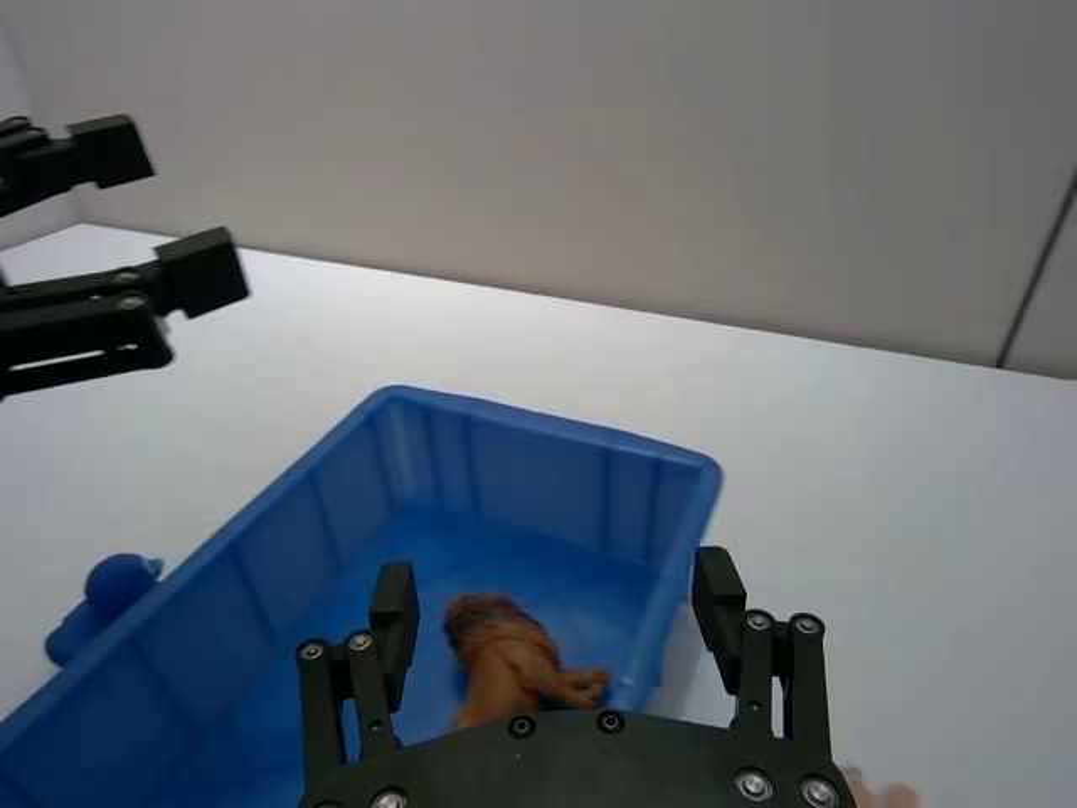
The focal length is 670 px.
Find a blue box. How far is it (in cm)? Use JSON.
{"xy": [562, 514], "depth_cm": 33.8}
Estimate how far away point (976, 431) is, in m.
0.411
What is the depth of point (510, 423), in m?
0.321
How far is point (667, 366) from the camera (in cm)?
48.6
